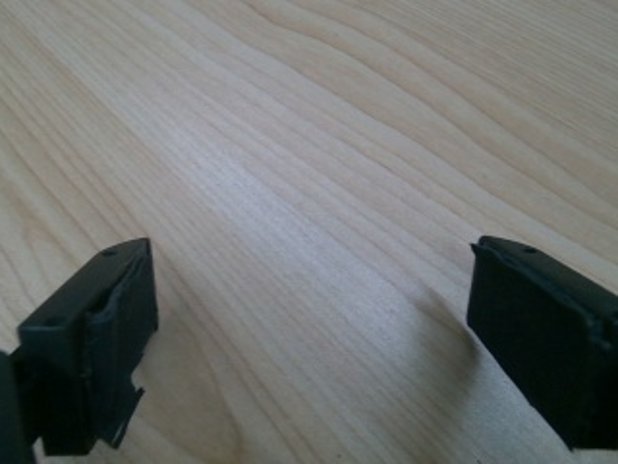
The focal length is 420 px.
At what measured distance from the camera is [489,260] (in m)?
0.09

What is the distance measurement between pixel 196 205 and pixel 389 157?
61mm

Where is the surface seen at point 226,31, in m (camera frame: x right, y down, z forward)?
(-0.030, -0.074, 0.152)

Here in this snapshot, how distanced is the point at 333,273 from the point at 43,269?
0.08 metres

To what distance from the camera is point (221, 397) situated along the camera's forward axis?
96 mm

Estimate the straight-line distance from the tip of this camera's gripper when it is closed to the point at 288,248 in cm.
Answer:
0.7

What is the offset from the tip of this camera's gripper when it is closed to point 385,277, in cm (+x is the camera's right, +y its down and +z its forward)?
(2.0, 0.6, 0.2)

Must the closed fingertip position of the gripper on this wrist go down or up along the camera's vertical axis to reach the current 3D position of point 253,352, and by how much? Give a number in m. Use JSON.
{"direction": "down", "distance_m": 0.023}

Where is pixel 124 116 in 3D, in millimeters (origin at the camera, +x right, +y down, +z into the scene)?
(-59, -37, 129)

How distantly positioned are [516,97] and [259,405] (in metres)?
0.13

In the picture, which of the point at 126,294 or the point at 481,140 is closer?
the point at 126,294

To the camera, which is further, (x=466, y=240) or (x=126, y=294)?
(x=466, y=240)

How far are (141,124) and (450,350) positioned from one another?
0.11 m

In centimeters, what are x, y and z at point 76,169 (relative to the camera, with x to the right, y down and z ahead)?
(-6.9, -1.9, 11.9)

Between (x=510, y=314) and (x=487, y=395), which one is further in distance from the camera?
(x=487, y=395)

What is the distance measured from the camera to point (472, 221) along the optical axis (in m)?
0.12

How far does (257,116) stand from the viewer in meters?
0.14

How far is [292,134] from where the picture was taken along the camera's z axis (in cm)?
13.3

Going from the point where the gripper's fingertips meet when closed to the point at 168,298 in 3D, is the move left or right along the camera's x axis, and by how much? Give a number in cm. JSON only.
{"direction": "left", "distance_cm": 3.6}

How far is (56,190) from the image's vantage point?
115 mm

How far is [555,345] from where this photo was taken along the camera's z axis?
0.07 metres

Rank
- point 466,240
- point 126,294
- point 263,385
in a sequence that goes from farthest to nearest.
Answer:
point 466,240
point 263,385
point 126,294

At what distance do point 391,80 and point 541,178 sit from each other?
2.30 inches

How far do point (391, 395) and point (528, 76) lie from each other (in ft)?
0.41

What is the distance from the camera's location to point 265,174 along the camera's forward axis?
0.411ft

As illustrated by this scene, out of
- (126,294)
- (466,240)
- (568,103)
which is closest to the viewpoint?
(126,294)

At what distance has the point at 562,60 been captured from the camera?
0.533 ft
